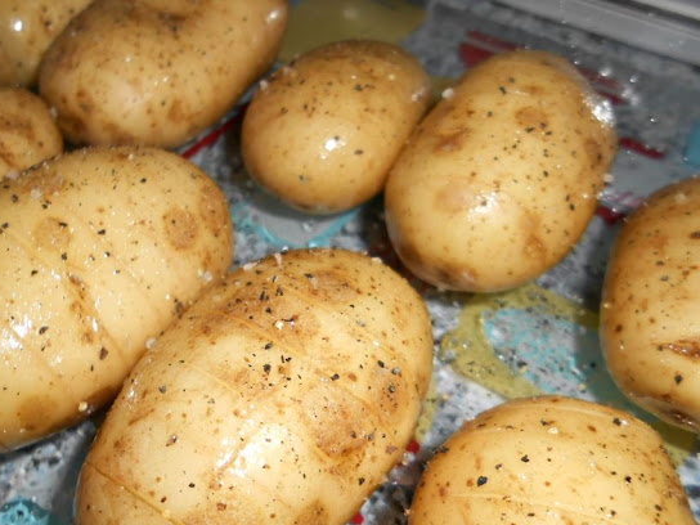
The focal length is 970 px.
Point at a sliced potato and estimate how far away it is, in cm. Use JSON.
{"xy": [501, 174], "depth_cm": 25.1}
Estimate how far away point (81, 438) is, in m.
0.266
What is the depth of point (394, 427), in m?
0.229
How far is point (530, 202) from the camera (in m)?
0.252
